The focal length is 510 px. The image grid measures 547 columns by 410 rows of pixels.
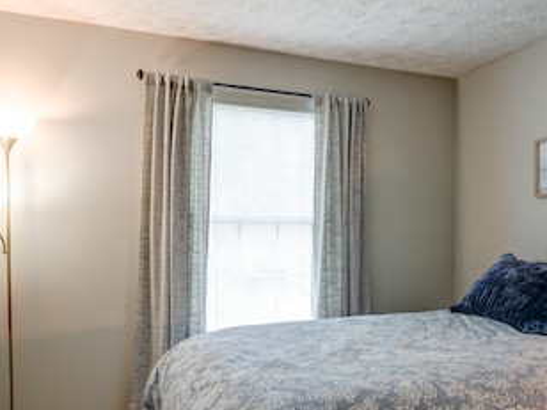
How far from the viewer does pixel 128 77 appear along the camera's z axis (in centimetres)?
345

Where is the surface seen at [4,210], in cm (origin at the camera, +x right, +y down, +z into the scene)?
(-149, 5, 320)

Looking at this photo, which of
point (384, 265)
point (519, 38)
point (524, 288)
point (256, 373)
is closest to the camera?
point (256, 373)

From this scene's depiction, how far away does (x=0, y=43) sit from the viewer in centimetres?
328

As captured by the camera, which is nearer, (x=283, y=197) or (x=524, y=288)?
(x=524, y=288)

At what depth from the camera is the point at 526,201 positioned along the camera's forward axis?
3.27 m

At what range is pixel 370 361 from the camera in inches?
71.9

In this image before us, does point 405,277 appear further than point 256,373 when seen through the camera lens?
Yes

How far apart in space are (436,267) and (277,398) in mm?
2784

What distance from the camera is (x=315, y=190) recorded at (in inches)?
145

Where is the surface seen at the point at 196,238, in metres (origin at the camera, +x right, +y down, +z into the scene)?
(-0.47, 0.23, 3.38)

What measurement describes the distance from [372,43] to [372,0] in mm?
616

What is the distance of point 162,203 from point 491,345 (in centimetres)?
215

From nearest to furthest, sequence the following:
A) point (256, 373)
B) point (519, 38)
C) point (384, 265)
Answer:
point (256, 373), point (519, 38), point (384, 265)

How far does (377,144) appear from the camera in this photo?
152 inches

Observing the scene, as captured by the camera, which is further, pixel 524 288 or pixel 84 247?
pixel 84 247

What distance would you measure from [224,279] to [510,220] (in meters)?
2.03

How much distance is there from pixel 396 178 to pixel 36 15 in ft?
8.30

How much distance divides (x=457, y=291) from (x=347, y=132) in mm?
1565

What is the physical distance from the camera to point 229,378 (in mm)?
1744

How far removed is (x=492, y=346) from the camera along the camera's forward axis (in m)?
1.93

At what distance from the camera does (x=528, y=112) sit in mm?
3308

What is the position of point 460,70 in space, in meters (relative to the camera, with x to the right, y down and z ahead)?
(1.46, -1.03, 3.87)
